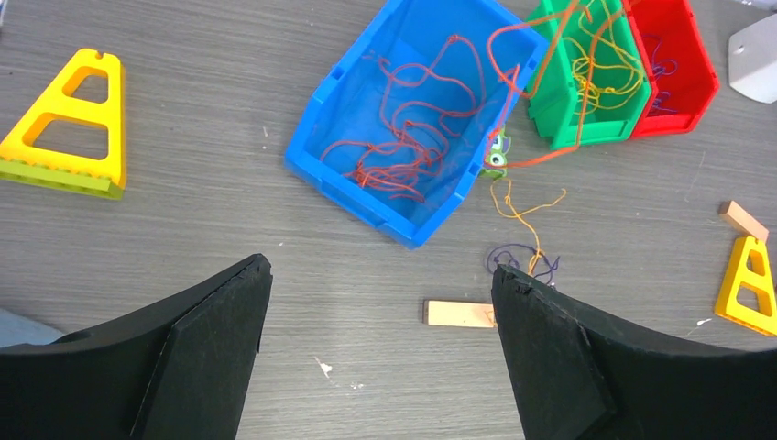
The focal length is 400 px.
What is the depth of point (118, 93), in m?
0.365
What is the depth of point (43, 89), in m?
0.363
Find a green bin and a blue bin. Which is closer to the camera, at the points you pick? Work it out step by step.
Green bin: at (592, 129), depth ≈ 47.9 cm
Blue bin: at (316, 163), depth ≈ 36.2 cm
Compare the depths: 36.2 < 47.9
Closer to the camera: blue bin
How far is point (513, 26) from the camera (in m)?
0.390
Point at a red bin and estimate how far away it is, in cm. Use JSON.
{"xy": [695, 86], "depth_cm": 52.5}
